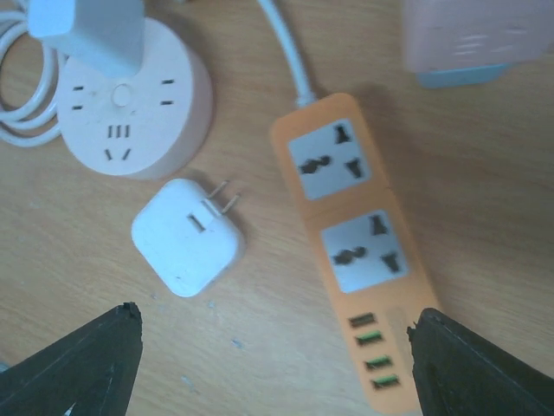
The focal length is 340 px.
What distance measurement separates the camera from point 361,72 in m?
0.200

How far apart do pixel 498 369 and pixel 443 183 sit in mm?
142

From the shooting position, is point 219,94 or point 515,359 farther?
point 219,94

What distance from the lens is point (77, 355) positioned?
66 millimetres

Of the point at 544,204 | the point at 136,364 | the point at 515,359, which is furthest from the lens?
the point at 544,204

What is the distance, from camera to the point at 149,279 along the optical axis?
233 millimetres

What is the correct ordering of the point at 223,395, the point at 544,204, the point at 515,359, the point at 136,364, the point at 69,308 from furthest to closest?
the point at 69,308 > the point at 223,395 > the point at 544,204 > the point at 136,364 > the point at 515,359

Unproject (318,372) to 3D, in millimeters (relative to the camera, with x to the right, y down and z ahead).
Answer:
(26, 99, 202)

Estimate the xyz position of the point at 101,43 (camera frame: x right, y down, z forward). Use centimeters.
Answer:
(-9.0, -8.4, 17.6)

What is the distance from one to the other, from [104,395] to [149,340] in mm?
167

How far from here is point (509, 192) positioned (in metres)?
0.179

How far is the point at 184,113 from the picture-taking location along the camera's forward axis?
0.198m

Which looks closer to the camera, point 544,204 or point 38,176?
point 544,204

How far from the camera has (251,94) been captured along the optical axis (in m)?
0.218

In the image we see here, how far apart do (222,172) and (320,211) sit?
7.8cm

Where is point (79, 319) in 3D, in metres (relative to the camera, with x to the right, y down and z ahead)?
(-0.143, 0.083, 0.247)

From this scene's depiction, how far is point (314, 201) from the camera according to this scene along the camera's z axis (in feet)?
0.573

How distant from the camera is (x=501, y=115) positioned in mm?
181

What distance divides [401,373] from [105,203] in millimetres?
216

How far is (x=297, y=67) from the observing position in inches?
7.85

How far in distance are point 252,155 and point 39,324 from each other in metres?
0.209

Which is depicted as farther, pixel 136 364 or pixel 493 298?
pixel 493 298
